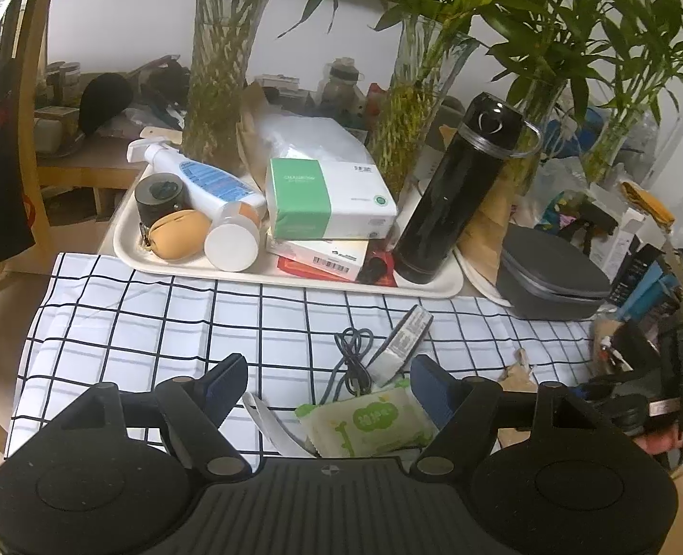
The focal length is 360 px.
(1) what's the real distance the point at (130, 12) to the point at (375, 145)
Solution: About 0.81 m apart.
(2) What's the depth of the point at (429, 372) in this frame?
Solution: Close to 0.12 m.
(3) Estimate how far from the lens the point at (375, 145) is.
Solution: Close to 0.47 m.
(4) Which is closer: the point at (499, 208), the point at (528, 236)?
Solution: The point at (499, 208) is nearer the lens.
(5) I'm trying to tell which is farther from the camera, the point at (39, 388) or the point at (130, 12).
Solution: Probably the point at (130, 12).
